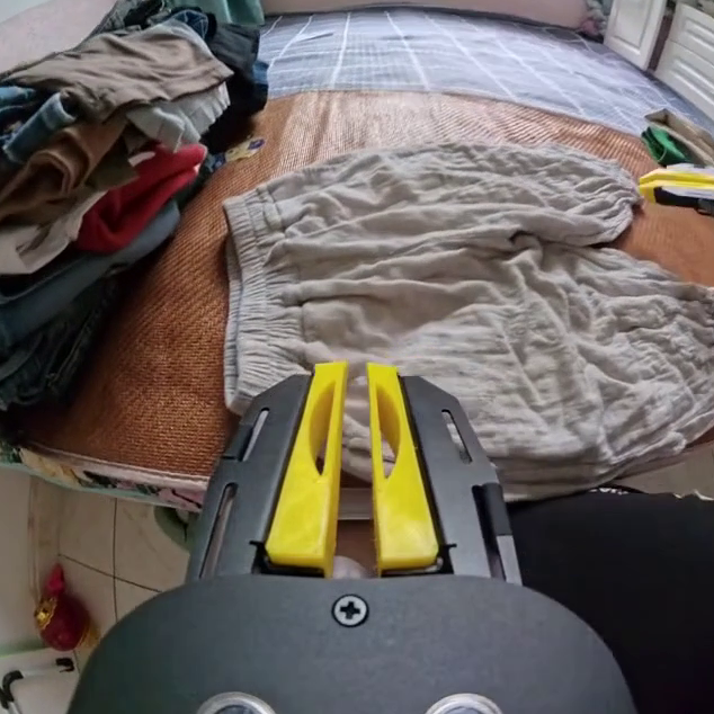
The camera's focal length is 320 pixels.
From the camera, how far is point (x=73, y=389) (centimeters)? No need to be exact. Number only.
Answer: 57
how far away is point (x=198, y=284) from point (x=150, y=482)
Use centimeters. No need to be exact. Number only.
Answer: 45
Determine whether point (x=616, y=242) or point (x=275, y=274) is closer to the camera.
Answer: point (x=275, y=274)
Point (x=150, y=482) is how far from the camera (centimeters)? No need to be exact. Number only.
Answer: 51
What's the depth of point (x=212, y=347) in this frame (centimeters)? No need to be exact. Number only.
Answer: 61
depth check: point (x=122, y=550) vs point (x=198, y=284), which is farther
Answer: point (x=122, y=550)
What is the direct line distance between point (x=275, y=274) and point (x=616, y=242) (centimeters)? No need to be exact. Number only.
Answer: 95
